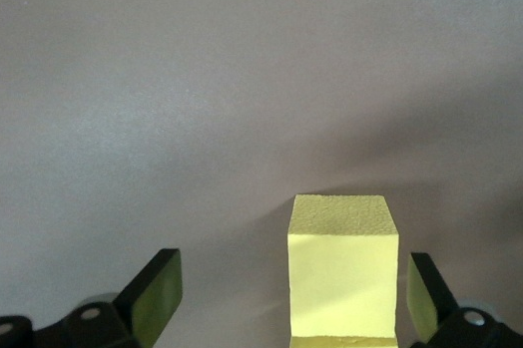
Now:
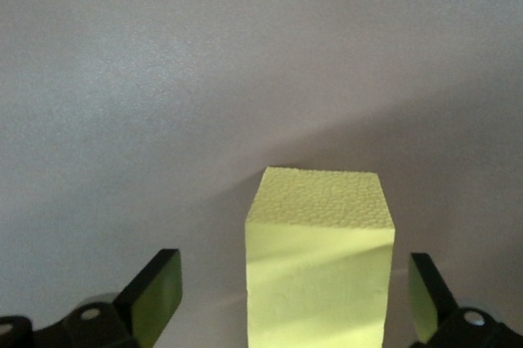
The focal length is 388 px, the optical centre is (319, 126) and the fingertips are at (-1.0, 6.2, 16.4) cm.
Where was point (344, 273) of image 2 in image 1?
[362, 271]
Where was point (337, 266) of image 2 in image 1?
[356, 266]
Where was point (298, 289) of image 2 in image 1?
[328, 285]
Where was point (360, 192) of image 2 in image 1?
[371, 210]
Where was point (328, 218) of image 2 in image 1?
[349, 229]
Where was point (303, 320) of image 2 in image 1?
[333, 311]
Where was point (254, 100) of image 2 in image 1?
[282, 142]
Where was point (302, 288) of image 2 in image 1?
[331, 284]
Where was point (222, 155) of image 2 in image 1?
[259, 186]
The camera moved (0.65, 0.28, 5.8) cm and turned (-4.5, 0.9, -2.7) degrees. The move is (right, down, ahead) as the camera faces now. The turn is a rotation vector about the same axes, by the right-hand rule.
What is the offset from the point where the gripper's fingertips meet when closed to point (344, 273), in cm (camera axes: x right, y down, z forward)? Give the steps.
Same point in image 1: (362, 271)
Lens distortion: small
With the camera's turn undone = (362, 271) rotated by (4.5, -0.9, 2.7) degrees = (349, 239)
Shift in y = 239 - 273 = -34 px
Pixels from centre = 239 - 126 = 113 px
Depth = (focal length · move down - pixels from centre · move ahead) / shift = (388 · 0.28 - 113 · 5.8) / (-34) = (108.64 - 655.4) / (-34) = -546.76 / (-34) = 16.1 cm
Right of the camera = (x - centre x) · depth / focal length = (344 - 319) · 16.1 / 388 = 1.0 cm
Down from the camera = (y - centre y) · depth / focal length = (273 - 126) · 16.1 / 388 = 6.1 cm
From the fingertips = (right, down, depth) - fingertips = (1.0, 6.1, 16.1) - (-1.0, 6.2, 16.4) = (2.0, -0.1, -0.3) cm
Would the fingertips close on that exact spot? maybe
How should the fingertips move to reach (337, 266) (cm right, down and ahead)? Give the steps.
Same point in image 1: (356, 266)
Lens distortion: small
With the camera's turn undone = (356, 266) rotated by (4.5, -0.9, 2.7) degrees = (343, 234)
Shift in y = 234 - 266 = -32 px
Pixels from centre = 234 - 126 = 108 px
Depth = (focal length · move down - pixels from centre · move ahead) / shift = (388 · 0.28 - 108 · 5.8) / (-32) = (108.64 - 626.4) / (-32) = -517.76 / (-32) = 16.2 cm
Right of the camera = (x - centre x) · depth / focal length = (337 - 319) · 16.2 / 388 = 0.8 cm
Down from the camera = (y - centre y) · depth / focal length = (266 - 126) · 16.2 / 388 = 5.8 cm
From the fingertips = (right, down, depth) - fingertips = (0.8, 5.8, 16.2) - (-1.0, 6.2, 16.4) = (1.8, -0.4, -0.2) cm
Would the fingertips close on that exact spot? yes
